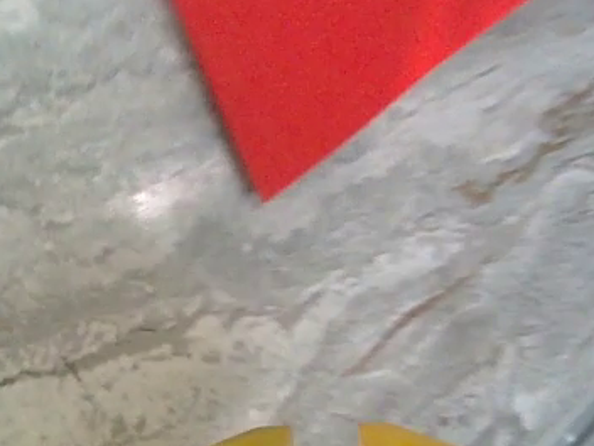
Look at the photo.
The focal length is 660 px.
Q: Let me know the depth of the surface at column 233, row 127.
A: 9.1 cm
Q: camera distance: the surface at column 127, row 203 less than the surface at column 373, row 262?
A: Yes
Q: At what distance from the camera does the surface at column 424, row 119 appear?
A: 11.5 cm
